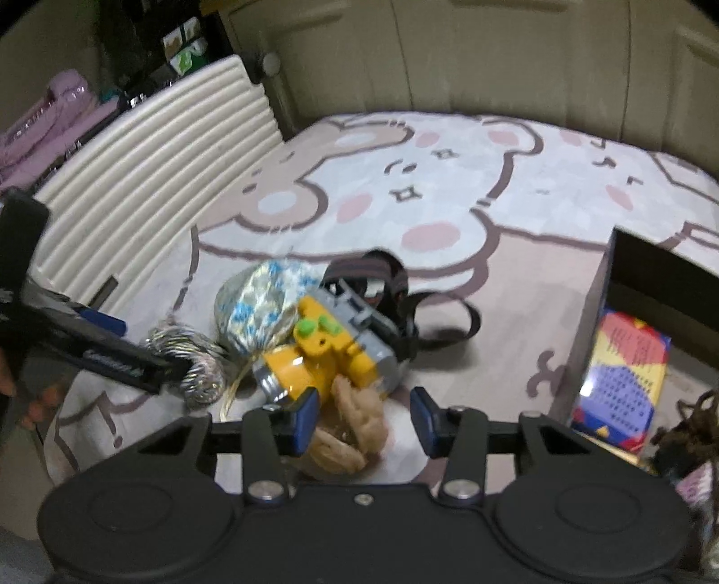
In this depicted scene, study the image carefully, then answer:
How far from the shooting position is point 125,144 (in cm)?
31.3

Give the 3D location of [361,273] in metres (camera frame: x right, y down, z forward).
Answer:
(-0.004, -0.024, 0.207)

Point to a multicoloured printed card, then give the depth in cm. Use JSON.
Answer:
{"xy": [624, 382], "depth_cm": 14.9}

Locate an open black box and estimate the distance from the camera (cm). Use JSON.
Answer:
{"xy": [651, 273], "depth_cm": 16.0}

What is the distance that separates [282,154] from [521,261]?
16.66 inches

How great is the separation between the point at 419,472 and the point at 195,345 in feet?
0.584

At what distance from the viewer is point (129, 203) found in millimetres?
351

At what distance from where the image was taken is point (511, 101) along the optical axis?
0.399 metres

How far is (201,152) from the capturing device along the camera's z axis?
0.422 metres

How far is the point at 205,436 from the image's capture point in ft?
0.244

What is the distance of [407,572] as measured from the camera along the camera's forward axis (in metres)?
0.037

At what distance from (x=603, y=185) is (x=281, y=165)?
1.447 feet

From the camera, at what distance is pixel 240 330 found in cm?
21.5

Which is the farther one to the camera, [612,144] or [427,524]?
[612,144]

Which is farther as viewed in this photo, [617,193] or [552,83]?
[552,83]

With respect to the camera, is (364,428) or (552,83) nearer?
(364,428)

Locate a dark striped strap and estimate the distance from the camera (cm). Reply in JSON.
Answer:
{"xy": [372, 279], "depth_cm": 20.5}

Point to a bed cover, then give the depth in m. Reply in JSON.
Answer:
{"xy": [449, 188], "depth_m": 0.324}

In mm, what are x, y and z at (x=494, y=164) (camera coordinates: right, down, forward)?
(148, -170, 340)

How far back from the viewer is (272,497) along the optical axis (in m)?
0.052

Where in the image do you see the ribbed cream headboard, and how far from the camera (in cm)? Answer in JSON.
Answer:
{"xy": [148, 148], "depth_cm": 34.5}

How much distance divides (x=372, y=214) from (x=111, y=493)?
31.3 centimetres
